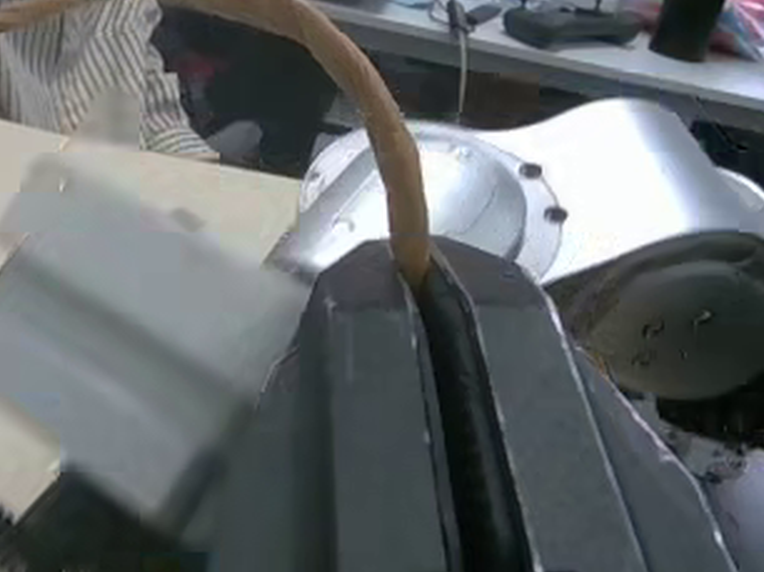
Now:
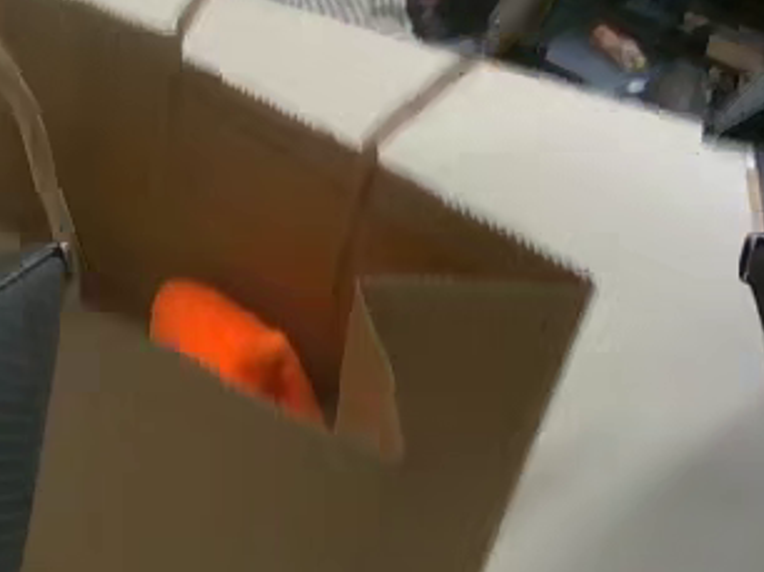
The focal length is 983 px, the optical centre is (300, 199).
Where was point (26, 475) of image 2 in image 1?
on the gripper
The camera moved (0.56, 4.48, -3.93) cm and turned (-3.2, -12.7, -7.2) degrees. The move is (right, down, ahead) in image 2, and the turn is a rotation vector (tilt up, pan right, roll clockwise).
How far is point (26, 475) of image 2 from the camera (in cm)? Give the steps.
Same point in image 1: it moves with the camera, so can't triangulate
Depth ≈ 8.5 cm
